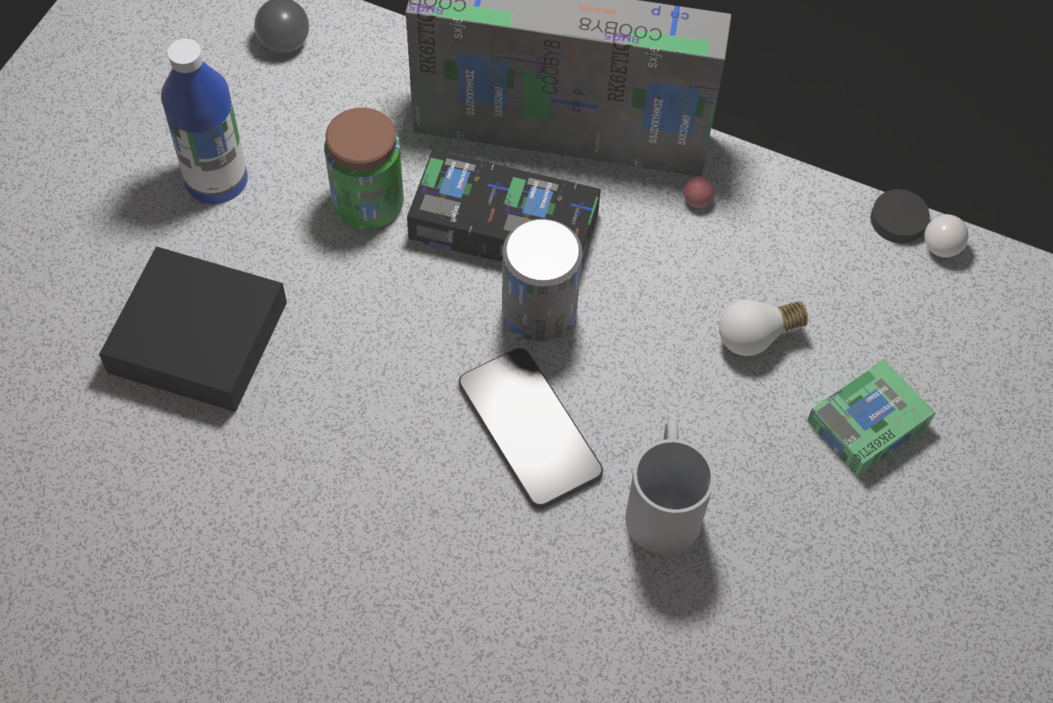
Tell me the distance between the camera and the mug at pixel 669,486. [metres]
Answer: 1.45
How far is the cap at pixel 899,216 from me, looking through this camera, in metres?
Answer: 1.59
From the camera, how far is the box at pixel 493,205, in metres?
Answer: 1.56
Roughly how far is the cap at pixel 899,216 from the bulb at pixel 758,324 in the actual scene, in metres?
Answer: 0.22
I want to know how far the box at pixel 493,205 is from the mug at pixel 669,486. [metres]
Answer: 0.33
